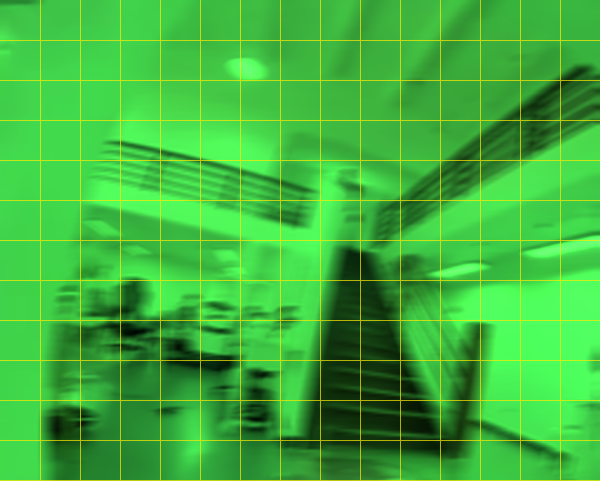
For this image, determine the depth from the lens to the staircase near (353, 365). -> about 11.2 feet
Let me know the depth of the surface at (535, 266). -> about 12.0 feet
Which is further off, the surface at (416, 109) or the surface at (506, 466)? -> the surface at (416, 109)
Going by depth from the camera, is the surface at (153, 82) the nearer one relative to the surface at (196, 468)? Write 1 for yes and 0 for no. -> 0
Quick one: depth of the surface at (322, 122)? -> about 24.4 feet
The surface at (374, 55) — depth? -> about 21.7 feet
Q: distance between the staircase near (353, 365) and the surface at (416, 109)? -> about 20.6 feet
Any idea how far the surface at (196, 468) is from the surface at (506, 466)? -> about 8.2 feet
